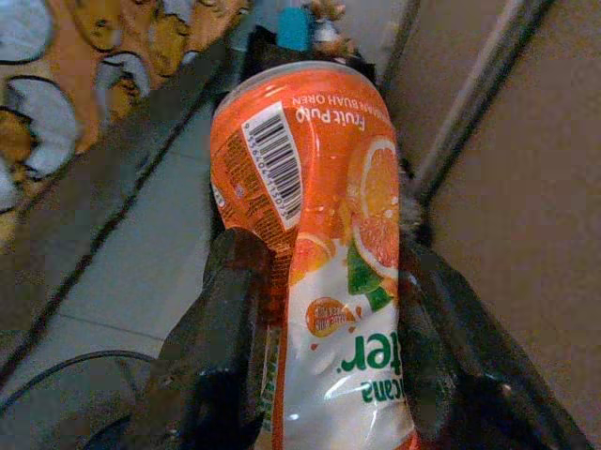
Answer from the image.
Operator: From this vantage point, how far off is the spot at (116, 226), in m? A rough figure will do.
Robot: 0.88 m
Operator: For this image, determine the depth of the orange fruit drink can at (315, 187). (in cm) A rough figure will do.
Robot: 8 cm
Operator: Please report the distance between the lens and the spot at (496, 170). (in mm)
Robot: 537 mm
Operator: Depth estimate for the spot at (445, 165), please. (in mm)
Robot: 707 mm
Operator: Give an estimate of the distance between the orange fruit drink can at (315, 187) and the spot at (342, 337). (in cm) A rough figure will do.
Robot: 3 cm
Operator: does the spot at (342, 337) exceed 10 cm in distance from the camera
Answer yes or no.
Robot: no
